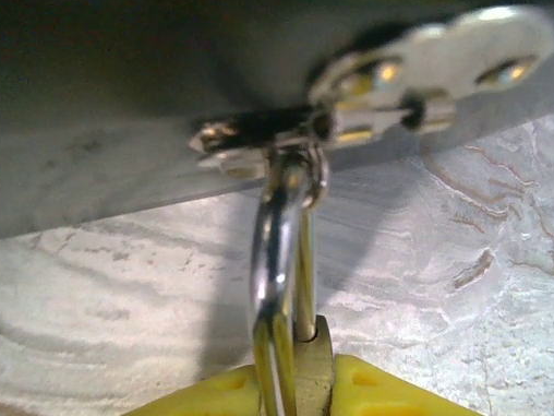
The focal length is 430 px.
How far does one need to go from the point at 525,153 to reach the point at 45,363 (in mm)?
180

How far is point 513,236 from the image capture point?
161 mm

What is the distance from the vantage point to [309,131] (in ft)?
0.20

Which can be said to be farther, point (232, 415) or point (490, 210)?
point (490, 210)

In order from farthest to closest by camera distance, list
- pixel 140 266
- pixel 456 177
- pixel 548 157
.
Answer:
pixel 548 157 > pixel 456 177 > pixel 140 266

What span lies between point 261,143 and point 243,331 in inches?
2.27

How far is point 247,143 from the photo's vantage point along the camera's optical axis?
64mm

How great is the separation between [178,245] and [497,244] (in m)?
0.12

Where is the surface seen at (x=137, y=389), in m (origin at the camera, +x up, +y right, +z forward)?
(-0.039, -0.030, 0.090)

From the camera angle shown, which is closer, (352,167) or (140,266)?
(140,266)

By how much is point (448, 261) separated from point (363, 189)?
0.134 feet

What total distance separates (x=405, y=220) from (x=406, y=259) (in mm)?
13

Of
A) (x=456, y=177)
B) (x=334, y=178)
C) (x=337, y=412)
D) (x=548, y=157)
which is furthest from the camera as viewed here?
(x=548, y=157)

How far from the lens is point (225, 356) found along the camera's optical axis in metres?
0.10

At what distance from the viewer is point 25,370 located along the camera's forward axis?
8.0 centimetres

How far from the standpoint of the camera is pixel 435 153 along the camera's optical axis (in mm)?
150

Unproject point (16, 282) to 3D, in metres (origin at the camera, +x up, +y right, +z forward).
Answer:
(-0.014, -0.051, 0.082)

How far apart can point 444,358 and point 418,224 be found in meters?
0.04

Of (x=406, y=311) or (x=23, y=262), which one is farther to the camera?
(x=406, y=311)

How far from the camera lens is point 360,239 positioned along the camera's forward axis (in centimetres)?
12.9

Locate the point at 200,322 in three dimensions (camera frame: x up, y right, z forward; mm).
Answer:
(-27, -18, 99)

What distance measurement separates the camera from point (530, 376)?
154 millimetres

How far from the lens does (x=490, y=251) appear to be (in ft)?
0.50
